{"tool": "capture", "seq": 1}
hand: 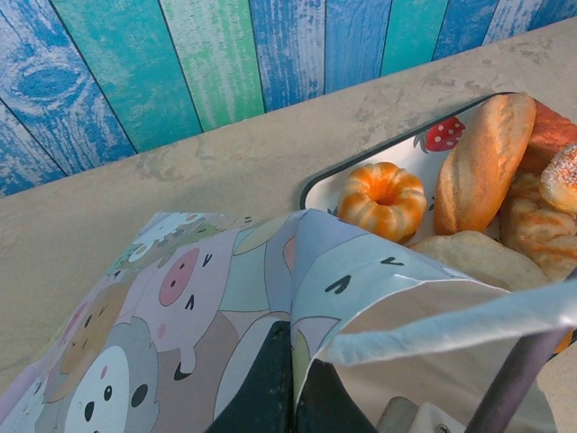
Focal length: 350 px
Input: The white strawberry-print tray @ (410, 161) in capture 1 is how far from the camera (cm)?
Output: That's 43.2 cm.
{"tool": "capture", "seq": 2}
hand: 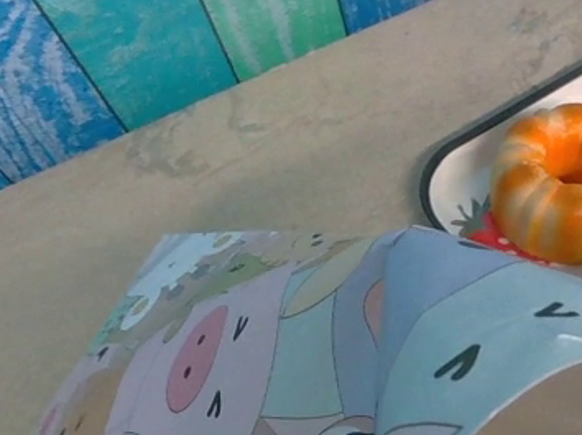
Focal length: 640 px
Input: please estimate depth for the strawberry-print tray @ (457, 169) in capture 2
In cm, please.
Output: Looks like 39.4 cm.
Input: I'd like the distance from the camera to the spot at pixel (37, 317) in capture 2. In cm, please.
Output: Roughly 42.9 cm from the viewpoint.
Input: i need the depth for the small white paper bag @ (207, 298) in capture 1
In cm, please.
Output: About 14.7 cm.
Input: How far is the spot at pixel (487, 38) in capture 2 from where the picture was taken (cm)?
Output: The depth is 45.9 cm.
